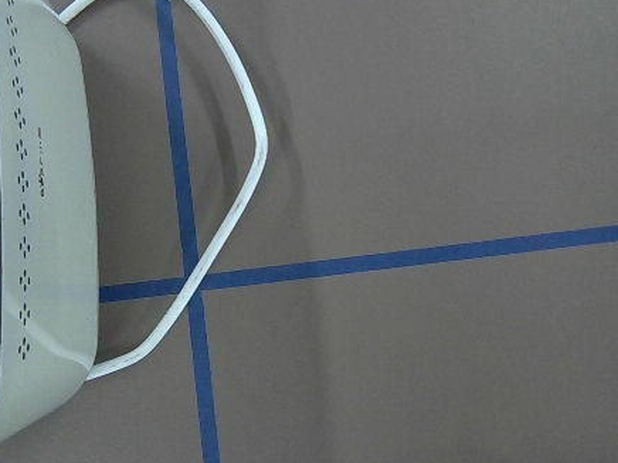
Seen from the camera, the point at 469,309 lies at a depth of 41.3 centimetres.
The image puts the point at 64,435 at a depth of 38.7 centimetres.
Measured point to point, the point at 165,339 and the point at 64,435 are 8.2 centimetres apart.
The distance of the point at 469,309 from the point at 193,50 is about 23.7 centimetres.
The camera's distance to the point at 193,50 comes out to 41.4 centimetres.
